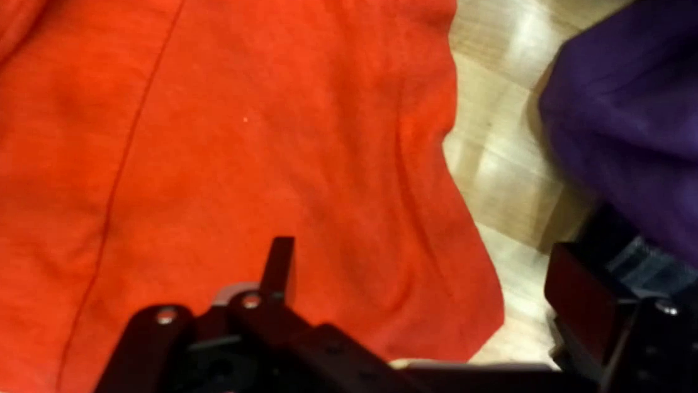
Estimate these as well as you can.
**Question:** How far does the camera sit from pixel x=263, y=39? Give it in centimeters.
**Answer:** 17.3 centimeters

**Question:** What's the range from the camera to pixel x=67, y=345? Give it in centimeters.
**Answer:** 19.2 centimeters

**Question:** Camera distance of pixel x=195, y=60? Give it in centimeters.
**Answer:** 17.5 centimeters

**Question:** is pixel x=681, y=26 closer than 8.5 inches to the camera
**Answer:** Yes

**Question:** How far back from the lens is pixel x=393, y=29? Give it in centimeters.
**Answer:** 16.8 centimeters

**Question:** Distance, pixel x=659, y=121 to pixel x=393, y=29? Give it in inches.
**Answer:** 3.5 inches

